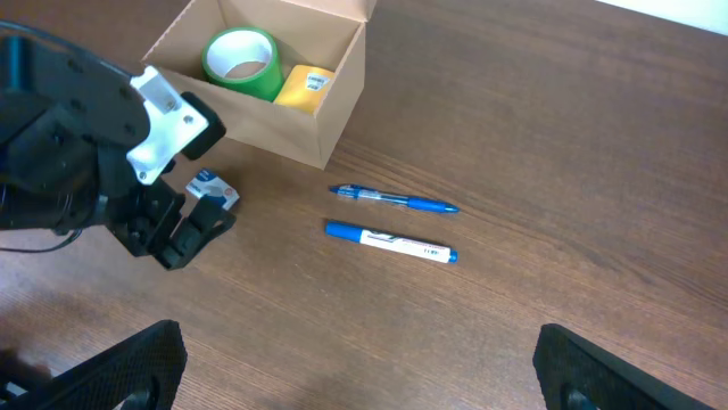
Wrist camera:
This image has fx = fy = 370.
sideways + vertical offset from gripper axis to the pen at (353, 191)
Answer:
1.1 cm left / 8.9 cm down
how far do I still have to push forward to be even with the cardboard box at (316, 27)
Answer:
about 40.3 cm
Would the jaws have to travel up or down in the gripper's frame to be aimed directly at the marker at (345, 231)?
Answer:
down
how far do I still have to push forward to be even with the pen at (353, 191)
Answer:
about 31.1 cm
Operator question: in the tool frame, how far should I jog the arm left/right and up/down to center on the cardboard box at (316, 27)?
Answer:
5.4 cm left / 8.0 cm up
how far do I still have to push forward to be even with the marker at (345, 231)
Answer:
about 27.1 cm
